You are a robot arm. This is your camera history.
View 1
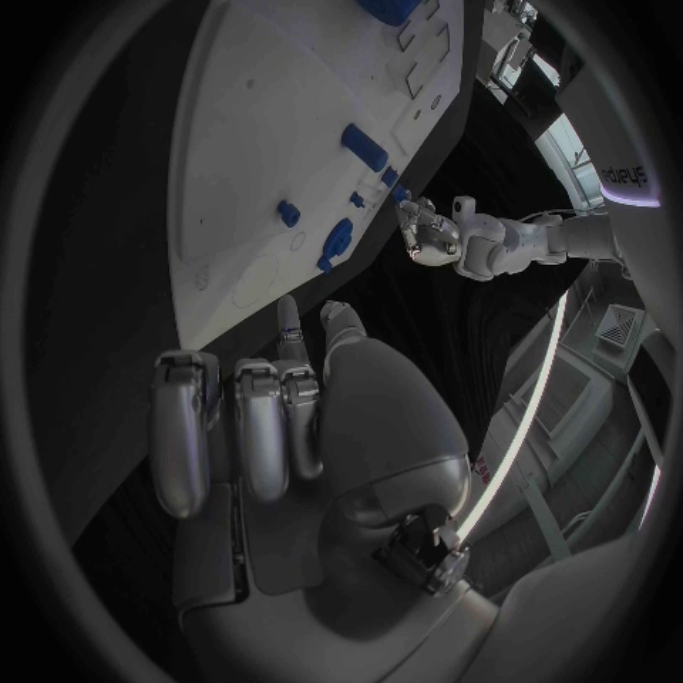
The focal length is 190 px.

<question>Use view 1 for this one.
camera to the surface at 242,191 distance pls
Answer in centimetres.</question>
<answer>9.3</answer>
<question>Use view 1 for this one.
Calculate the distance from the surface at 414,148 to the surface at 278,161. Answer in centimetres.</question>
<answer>31.6</answer>
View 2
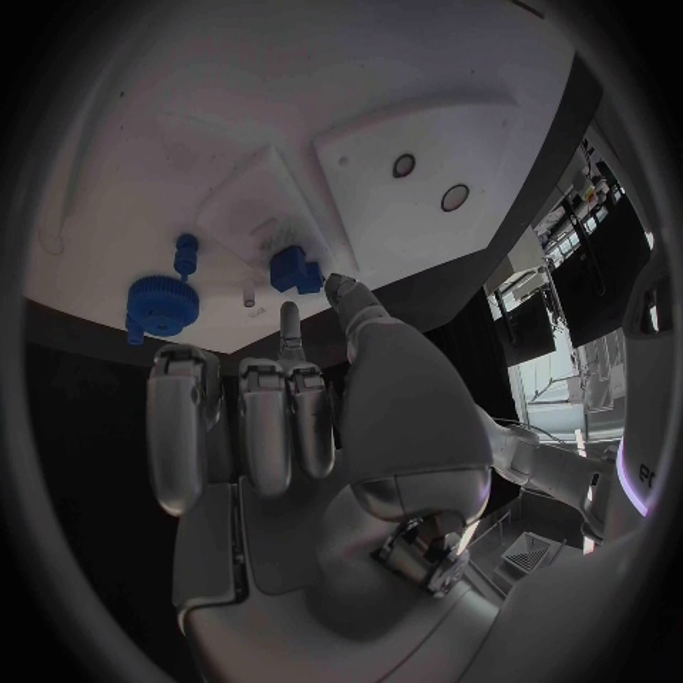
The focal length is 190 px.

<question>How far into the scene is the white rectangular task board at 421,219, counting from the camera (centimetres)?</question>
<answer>12.4</answer>
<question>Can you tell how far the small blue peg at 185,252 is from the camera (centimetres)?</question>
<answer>8.8</answer>
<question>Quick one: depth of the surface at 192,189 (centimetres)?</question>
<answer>6.8</answer>
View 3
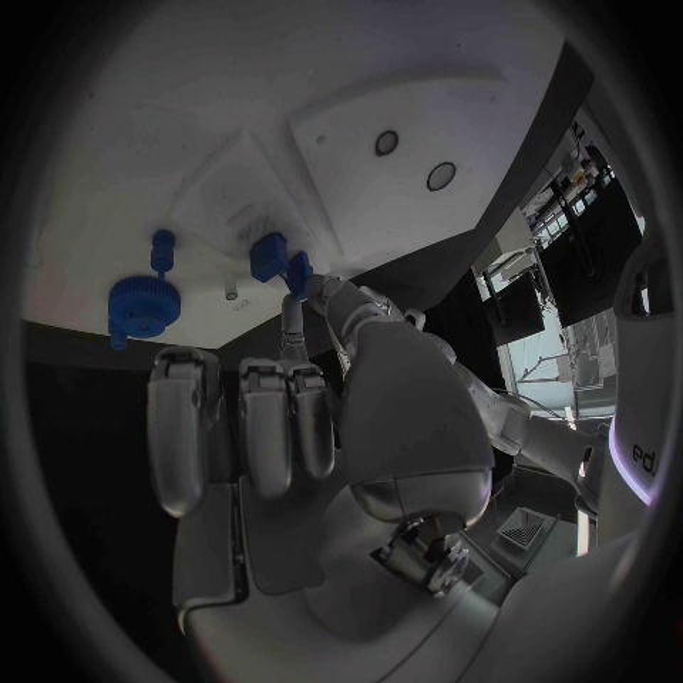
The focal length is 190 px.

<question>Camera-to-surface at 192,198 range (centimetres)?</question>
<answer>6.5</answer>
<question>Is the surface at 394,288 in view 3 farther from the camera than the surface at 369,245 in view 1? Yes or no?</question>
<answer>No.</answer>
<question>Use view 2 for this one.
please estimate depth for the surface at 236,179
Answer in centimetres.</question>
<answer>7.0</answer>
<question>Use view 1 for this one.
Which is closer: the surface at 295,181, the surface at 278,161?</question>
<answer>surface at 278,161</answer>
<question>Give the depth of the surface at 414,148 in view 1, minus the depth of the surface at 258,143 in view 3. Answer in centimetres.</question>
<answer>20.6</answer>
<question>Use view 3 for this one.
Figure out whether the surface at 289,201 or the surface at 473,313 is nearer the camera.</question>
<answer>surface at 289,201</answer>
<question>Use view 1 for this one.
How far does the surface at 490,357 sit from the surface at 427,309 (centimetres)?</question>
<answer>54.8</answer>
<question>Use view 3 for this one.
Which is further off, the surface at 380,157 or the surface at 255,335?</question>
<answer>surface at 255,335</answer>
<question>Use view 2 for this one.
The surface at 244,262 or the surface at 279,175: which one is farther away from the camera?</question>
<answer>surface at 244,262</answer>
